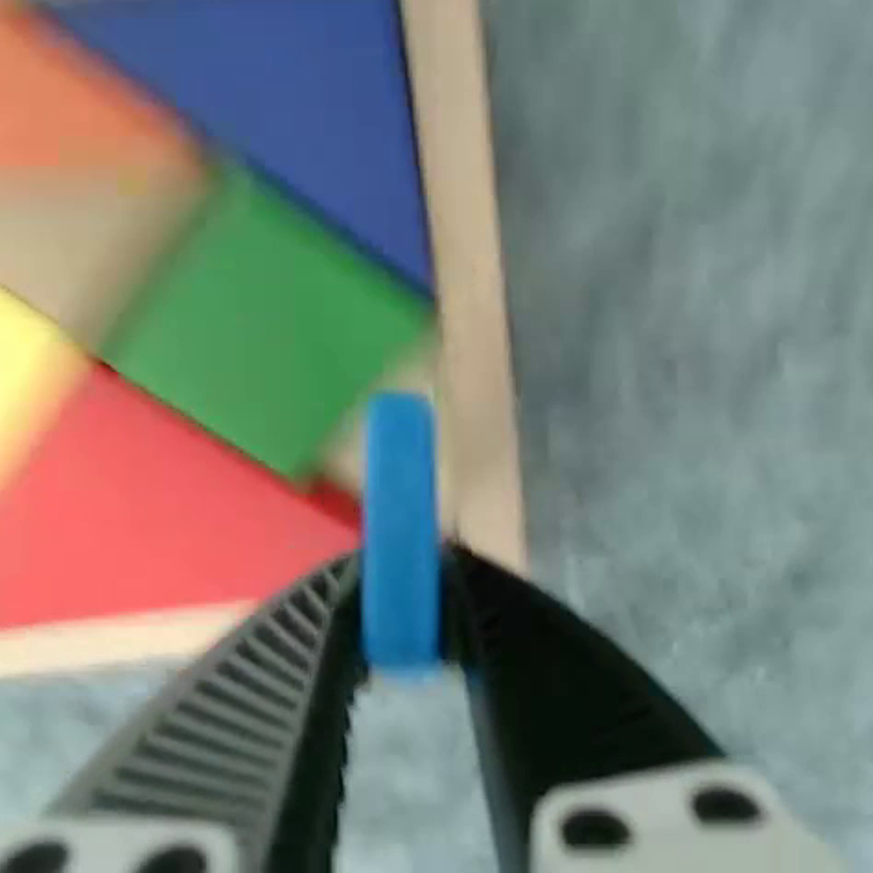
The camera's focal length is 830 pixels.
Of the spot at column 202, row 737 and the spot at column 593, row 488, the spot at column 593, row 488 is lower.
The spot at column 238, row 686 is 0.055 m above the table.
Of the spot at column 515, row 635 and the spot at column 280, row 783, the spot at column 280, row 783 is higher.
